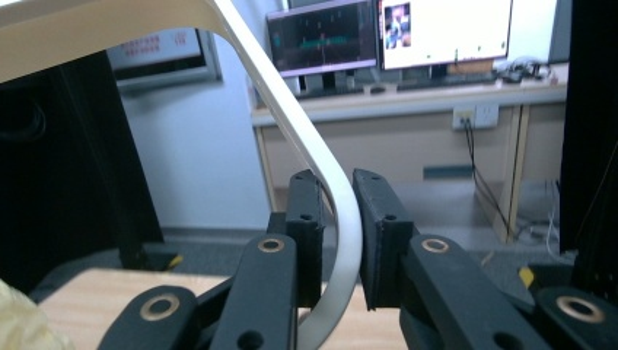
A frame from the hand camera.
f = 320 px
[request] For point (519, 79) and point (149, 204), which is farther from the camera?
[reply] Point (149, 204)
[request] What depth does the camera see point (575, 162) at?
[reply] 3.5 ft
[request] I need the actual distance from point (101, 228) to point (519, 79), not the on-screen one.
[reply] 7.0 ft
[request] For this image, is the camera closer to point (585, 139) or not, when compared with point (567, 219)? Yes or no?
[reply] Yes
